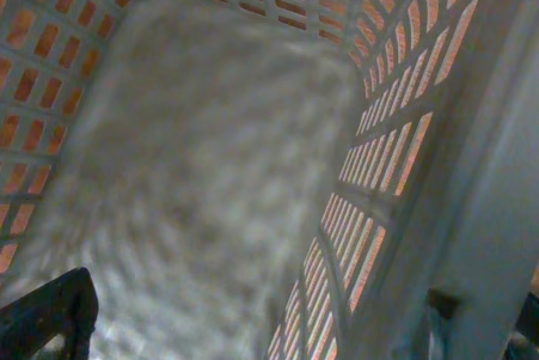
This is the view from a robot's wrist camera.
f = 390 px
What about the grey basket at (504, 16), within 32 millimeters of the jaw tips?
No
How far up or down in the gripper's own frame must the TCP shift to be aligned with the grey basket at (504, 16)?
Up 62 millimeters
